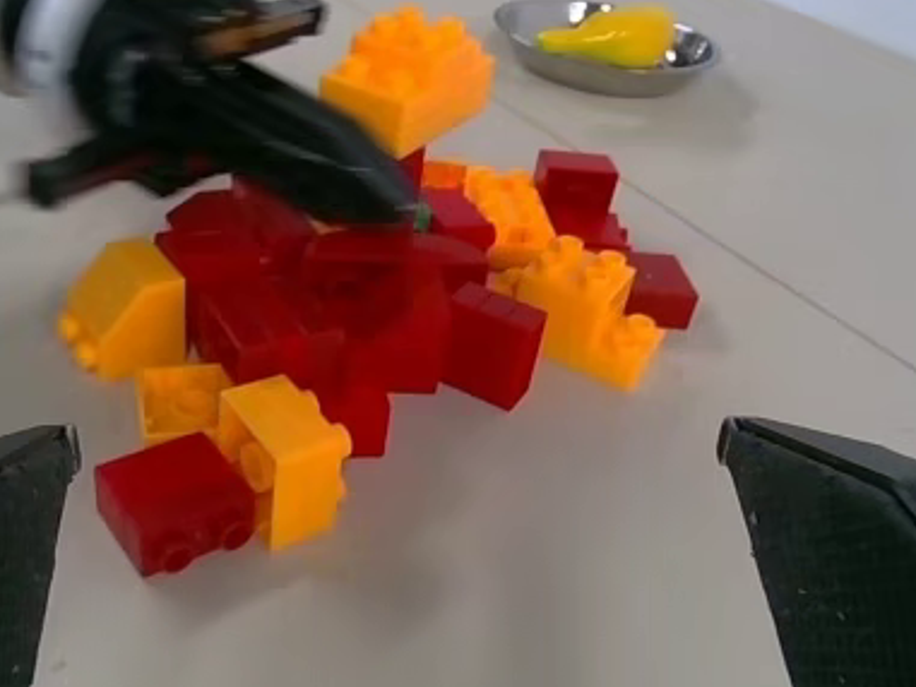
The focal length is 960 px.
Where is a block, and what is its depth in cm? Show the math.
Location: (126, 306)
Opposite edges: (119, 243), (124, 376)
Span in the image = √((124 − 119)² + (376 − 243)²) = 133 px
Actual span ≈ 4.0 cm
Depth = focal length × actual span / span in the image = 960 × 4.0 / 133 = 28.9 cm
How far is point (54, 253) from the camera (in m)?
0.345
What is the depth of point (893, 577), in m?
0.074
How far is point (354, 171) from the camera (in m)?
0.255
